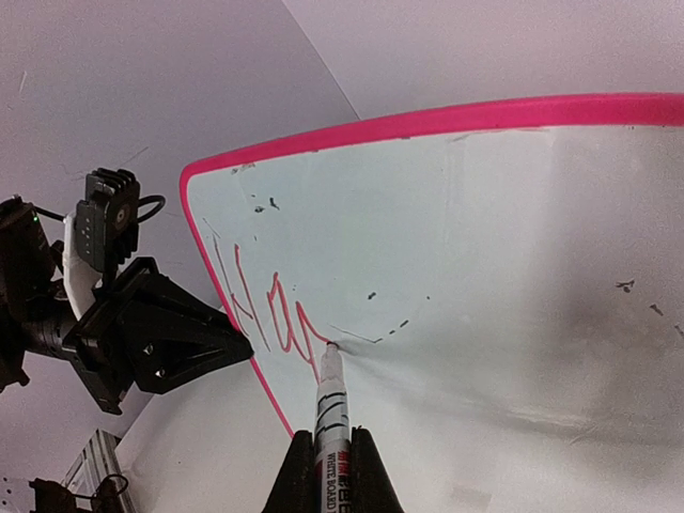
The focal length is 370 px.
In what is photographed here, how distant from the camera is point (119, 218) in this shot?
0.574ft

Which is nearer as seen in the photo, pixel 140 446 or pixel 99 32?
pixel 99 32

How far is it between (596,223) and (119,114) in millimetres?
527

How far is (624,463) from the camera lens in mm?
77

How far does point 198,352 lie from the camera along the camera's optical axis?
0.718ft

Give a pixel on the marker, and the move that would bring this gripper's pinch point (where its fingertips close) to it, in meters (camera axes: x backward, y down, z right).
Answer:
[331,412], offset (-0.008, -0.006, -0.003)

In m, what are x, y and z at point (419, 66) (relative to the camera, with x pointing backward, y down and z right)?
(-0.465, -0.269, 0.120)

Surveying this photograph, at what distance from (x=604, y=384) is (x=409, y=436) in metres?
0.092

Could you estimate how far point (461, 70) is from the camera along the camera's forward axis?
0.423 meters

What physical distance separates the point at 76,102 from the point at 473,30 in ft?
1.660

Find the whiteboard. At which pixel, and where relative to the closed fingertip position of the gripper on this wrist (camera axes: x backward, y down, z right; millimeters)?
(513, 246), offset (17, -54, 38)

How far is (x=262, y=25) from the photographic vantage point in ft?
1.614

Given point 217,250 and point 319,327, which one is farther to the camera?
point 217,250

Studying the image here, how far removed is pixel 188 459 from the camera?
417 millimetres

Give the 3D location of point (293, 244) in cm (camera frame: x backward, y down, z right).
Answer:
(-13.1, -0.5, -1.5)

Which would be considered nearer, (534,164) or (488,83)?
(534,164)

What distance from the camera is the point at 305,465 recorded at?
74mm

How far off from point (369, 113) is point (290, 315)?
0.554 metres

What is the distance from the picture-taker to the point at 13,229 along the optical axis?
178 millimetres
